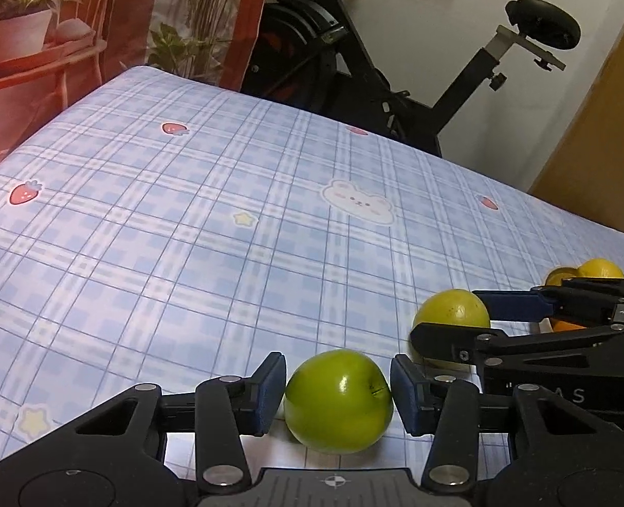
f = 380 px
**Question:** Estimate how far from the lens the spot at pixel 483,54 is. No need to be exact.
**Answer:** ~75 centimetres

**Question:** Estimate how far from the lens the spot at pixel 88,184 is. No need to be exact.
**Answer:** ~23 centimetres

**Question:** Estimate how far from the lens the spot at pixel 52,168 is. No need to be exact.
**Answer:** ~23 centimetres

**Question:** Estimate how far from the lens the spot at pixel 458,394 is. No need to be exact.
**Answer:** ~9 centimetres

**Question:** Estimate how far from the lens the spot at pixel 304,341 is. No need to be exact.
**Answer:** ~19 centimetres

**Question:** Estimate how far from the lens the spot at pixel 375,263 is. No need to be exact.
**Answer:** ~25 centimetres

